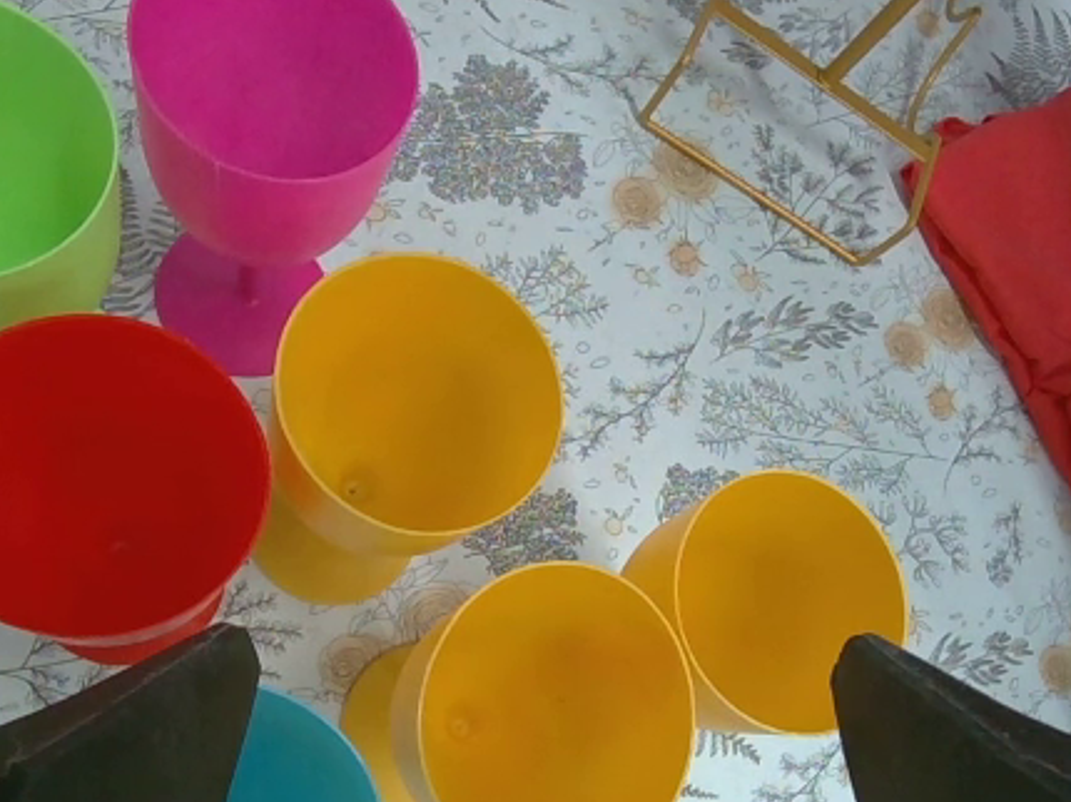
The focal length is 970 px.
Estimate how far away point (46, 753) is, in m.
0.09
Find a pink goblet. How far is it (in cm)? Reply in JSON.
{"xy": [270, 53], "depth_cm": 32.3}
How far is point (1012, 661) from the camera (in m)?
0.53
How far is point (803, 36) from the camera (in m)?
0.58
